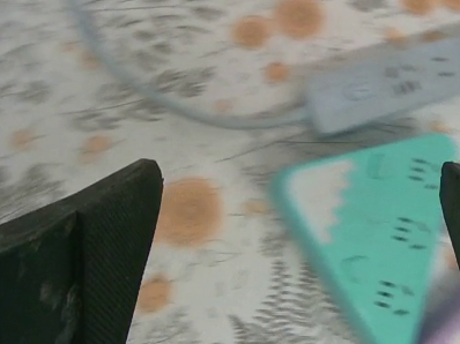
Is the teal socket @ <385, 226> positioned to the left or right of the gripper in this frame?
Right
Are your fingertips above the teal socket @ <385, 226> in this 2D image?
Yes
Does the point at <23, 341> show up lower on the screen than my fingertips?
Yes
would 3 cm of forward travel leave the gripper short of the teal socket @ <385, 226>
Yes
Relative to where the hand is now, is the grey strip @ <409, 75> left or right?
Right
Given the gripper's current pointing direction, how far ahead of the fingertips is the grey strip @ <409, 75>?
15.7 cm
